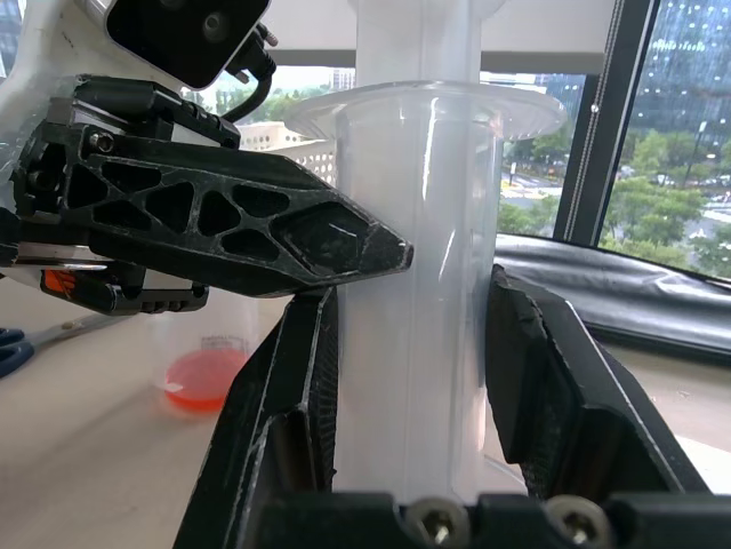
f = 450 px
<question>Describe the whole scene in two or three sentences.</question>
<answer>Black gripper jaws are on either side of a large, clear plastic cylinder with a wide rim, while another black robotic gripper reaches in from the left. Behind them on a pale surface are a clear container with red liquid in it and part of a pair of scissors with dark blue handles. Large windows in the background look out on trees and buildings.</answer>
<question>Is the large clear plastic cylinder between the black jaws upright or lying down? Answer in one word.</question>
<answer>Upright</answer>
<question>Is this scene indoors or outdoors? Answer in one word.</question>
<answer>Indoors</answer>
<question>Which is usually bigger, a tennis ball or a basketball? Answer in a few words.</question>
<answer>A basketball is bigger.</answer>
<question>Between the spot at [237, 253] and the spot at [168, 128], how far is it (inches)?</question>
<answer>Roughly 2.5 inches</answer>
<question>How much is the distance from the spot at [125, 49] to the point at pixel [210, 366] (inches)?</question>
<answer>Roughly 7.8 inches</answer>
